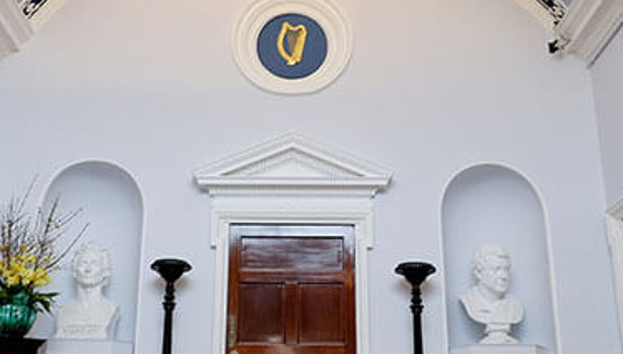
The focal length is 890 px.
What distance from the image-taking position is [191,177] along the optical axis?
7.86 m

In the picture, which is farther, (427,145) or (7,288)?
(427,145)

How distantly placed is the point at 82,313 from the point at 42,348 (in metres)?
0.42

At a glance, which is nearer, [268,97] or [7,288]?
[7,288]

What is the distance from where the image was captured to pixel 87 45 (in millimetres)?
8217

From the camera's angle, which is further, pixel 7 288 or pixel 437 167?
pixel 437 167

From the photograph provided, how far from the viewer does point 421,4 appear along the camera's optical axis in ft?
27.7

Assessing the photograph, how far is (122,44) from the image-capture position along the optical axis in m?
8.22

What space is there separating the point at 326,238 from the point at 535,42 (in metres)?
2.72

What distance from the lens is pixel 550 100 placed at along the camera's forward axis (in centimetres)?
817

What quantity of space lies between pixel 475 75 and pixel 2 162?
4361 millimetres

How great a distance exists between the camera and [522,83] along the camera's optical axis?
27.0 ft

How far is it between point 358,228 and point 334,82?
139cm

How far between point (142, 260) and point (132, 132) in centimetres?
119

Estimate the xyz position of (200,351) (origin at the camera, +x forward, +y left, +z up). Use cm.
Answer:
(745, 92, -143)

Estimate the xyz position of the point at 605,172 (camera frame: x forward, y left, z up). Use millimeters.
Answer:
(7840, -2542, 54)

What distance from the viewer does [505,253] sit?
25.6 ft

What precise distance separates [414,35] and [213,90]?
196 cm

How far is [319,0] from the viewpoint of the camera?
8.44 metres

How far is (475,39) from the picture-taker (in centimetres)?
834

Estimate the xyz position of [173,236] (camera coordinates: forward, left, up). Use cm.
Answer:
(772, 120, -51)
